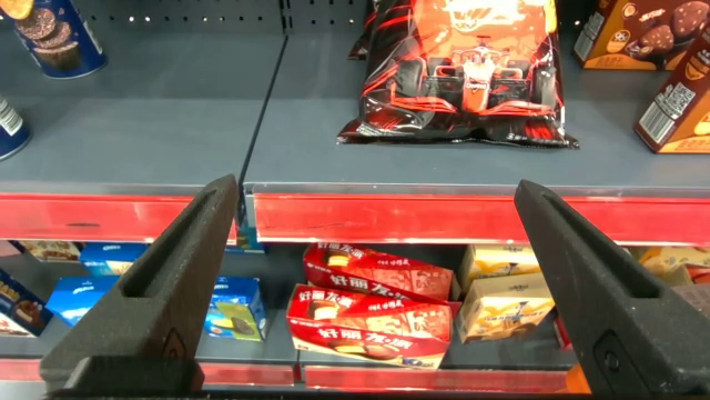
Quick one: the spot at pixel (492, 375) or the spot at pixel (384, 35), which is farther out from the camera? Answer in a sentence.
=> Comparing the spot at pixel (492, 375) and the spot at pixel (384, 35), the more distant object is the spot at pixel (492, 375).
Determine the distance from the spot at pixel (635, 168) to the spot at pixel (597, 281). Answer in a sentence.
=> The estimated distance from the spot at pixel (597, 281) to the spot at pixel (635, 168) is 291 mm.
How far is the spot at pixel (384, 35) located from the spot at pixel (369, 289)? Answer in a sentence.
=> As the crow flies, the spot at pixel (384, 35) to the spot at pixel (369, 289) is 364 mm.
Determine whether the spot at pixel (635, 168) is positioned at a distance of less than 440 mm from the camera. Answer yes or no.
=> Yes
Please compute the straight-line distance between the spot at pixel (464, 335) and the spot at pixel (492, 375). Answer in a sentence.
=> The spot at pixel (464, 335) and the spot at pixel (492, 375) are 72 mm apart.
